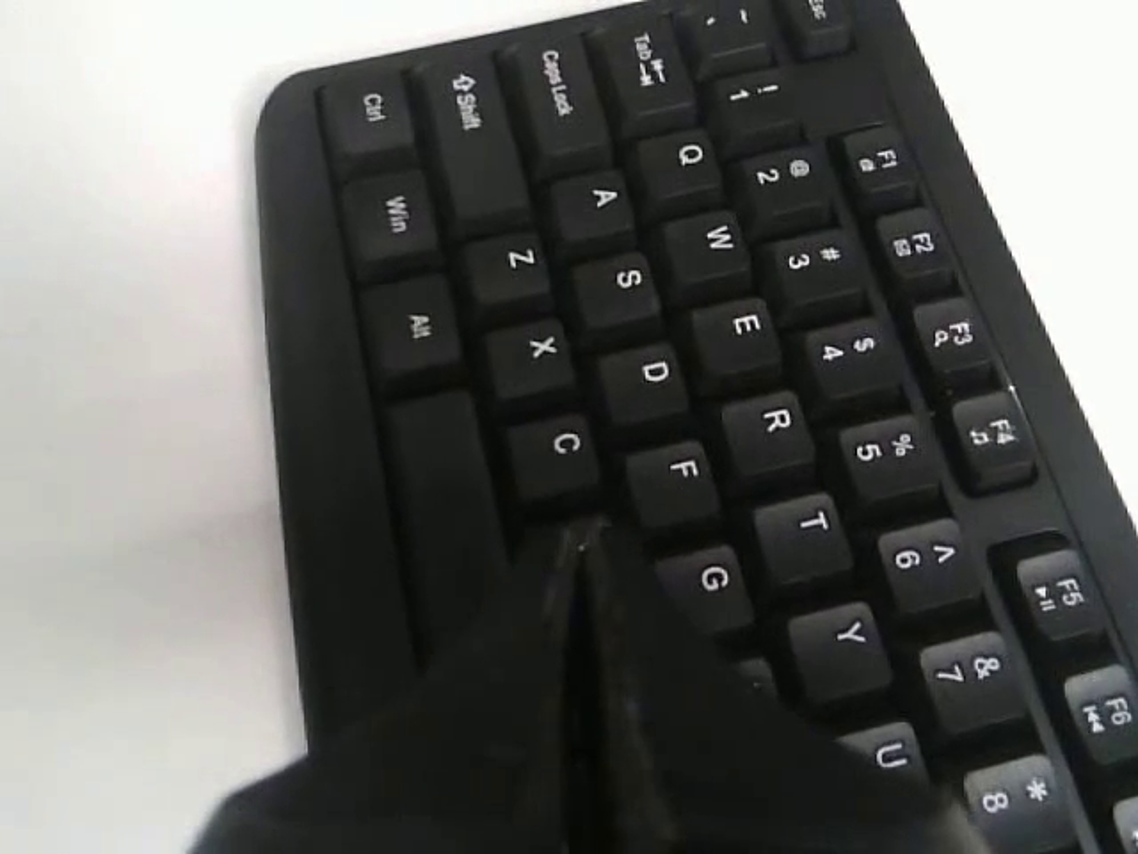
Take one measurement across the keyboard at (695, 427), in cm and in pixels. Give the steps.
Actual size ≈ 14.6 cm
Edge pixels: (276, 427), (1087, 427)
Size in pixels = 1087 - 276 = 811 px
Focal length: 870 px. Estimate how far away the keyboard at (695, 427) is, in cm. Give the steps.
Depth = focal length * actual size / size in pixels = 870 * 14.6 / 811 = 15.7 cm
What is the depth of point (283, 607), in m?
0.162
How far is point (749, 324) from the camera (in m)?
0.161
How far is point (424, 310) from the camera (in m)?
0.163
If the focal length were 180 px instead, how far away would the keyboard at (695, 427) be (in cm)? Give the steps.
Depth = focal length * actual size / size in pixels = 180 * 14.6 / 811 = 3.2 cm
